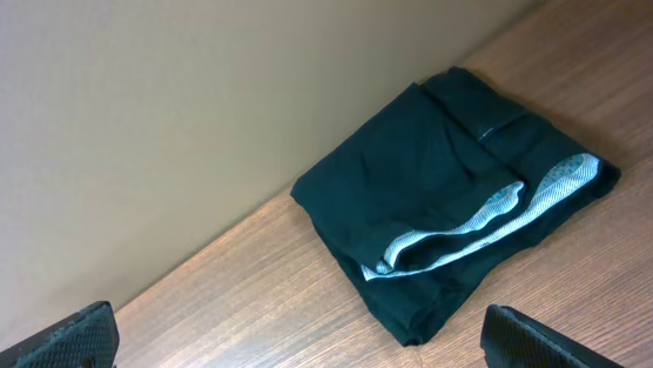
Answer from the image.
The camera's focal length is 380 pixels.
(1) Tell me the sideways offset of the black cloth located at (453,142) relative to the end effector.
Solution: 170 millimetres right.
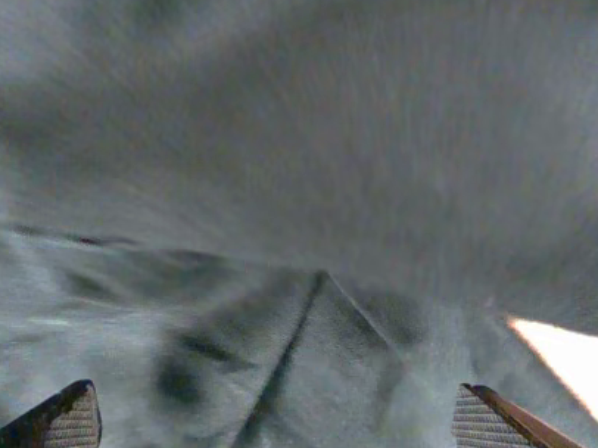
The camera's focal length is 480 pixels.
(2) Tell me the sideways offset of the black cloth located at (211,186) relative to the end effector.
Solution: 17 millimetres left.
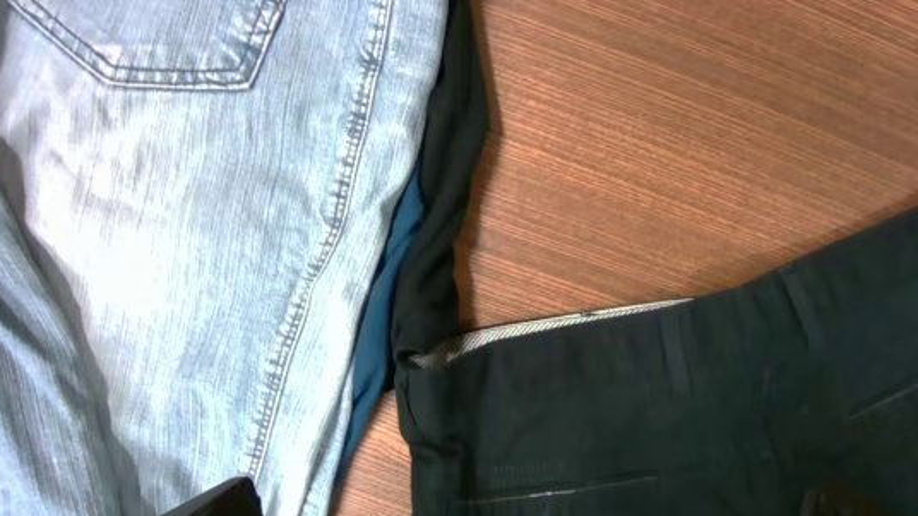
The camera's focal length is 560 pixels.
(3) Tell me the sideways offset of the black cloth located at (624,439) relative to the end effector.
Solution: 52 millimetres right.
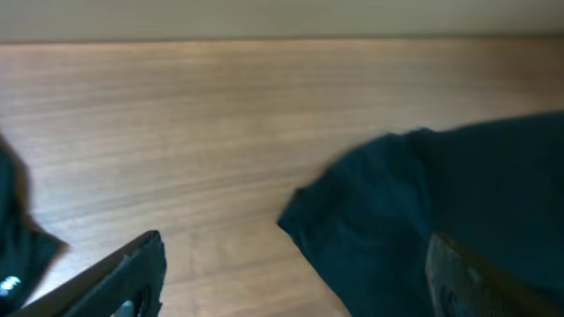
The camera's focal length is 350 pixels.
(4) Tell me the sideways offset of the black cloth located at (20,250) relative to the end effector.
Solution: 274 millimetres left.
